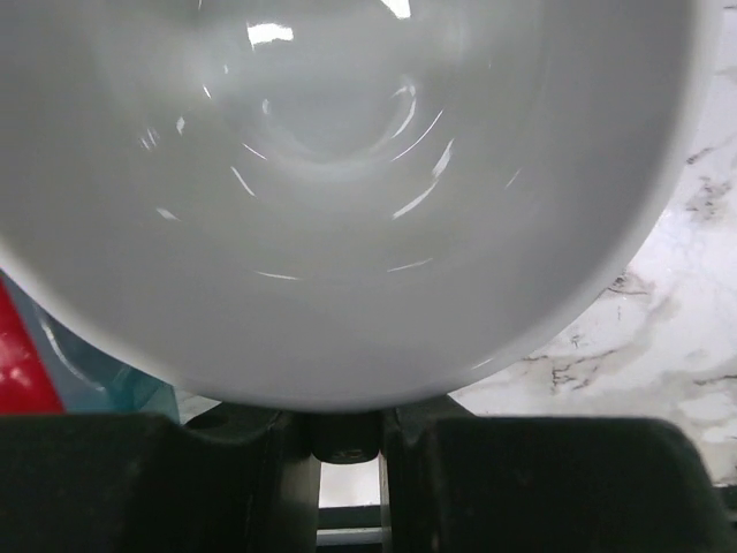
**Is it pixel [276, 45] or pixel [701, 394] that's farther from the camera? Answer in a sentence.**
Pixel [701, 394] is further away.

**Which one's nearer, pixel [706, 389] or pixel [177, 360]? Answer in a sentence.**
Pixel [177, 360] is the nearer one.

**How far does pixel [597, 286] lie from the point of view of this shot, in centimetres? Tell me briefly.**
8.1 cm.

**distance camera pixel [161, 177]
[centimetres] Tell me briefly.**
Close to 12.1 cm.

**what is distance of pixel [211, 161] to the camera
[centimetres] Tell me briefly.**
Depth: 13.7 cm.

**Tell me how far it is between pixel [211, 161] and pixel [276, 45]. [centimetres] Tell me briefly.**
Estimated: 4.4 cm.

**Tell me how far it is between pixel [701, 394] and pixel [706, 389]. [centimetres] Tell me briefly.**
Around 0.3 cm.

